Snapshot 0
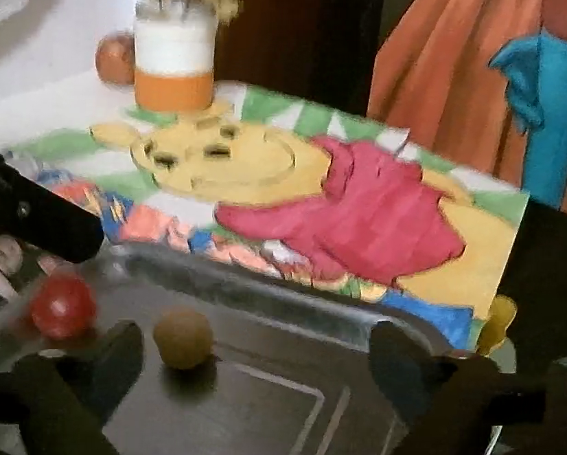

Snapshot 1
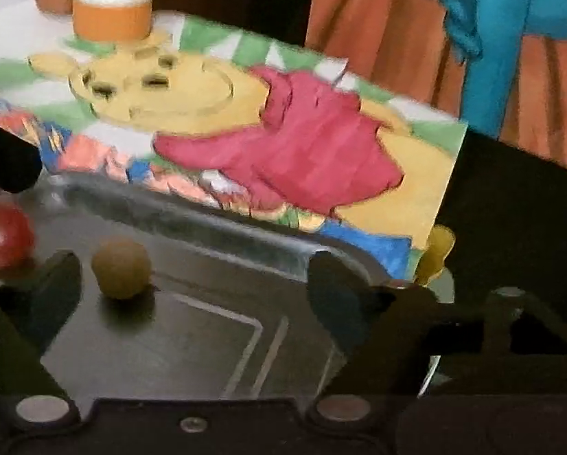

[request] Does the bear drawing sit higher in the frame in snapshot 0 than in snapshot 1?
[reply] no
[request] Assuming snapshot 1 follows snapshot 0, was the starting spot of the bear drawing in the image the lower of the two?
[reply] yes
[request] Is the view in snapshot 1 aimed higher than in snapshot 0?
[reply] no
